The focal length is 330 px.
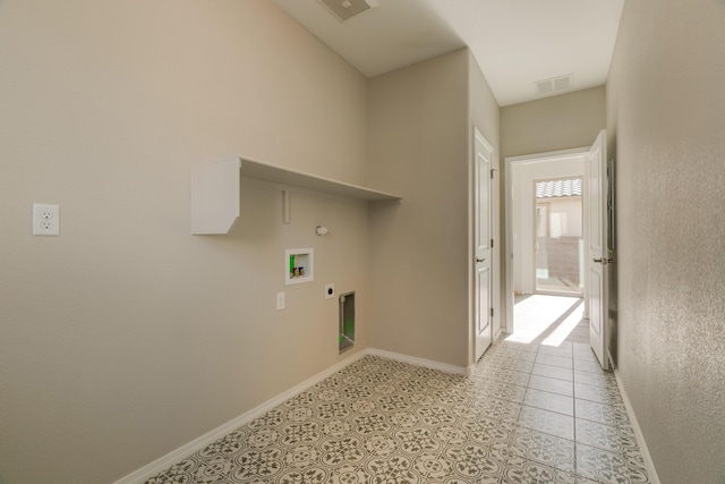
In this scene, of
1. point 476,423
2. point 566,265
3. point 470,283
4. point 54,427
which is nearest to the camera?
point 54,427

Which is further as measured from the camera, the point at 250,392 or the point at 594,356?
the point at 594,356

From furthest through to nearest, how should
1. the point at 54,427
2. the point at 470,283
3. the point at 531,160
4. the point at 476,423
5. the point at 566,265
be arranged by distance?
the point at 566,265 → the point at 531,160 → the point at 470,283 → the point at 476,423 → the point at 54,427

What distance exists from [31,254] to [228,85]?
1.31 metres

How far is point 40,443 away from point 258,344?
106 centimetres

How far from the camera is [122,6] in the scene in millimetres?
1507

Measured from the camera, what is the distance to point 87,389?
1.41 meters

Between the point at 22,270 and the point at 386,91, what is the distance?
2.95 meters

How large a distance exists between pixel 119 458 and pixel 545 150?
4.43 m

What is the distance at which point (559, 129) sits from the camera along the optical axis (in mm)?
3686

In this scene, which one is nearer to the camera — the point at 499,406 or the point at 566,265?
the point at 499,406

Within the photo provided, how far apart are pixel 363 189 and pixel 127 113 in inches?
59.6

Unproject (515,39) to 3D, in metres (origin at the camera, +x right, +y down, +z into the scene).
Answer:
(1.27, -1.67, 2.70)

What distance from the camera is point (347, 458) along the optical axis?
1.73 meters

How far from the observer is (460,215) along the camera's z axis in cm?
279

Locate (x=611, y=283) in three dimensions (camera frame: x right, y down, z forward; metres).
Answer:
(2.14, 0.36, 2.82)

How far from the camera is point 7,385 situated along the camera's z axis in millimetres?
1210

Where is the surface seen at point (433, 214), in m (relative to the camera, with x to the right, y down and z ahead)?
(0.63, -0.24, 2.93)

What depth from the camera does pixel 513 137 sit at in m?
3.96

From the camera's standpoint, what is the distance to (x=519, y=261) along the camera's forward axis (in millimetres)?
6836

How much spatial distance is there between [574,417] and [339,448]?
1.53 meters

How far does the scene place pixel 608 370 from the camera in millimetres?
2857

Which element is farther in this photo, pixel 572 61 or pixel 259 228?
pixel 572 61
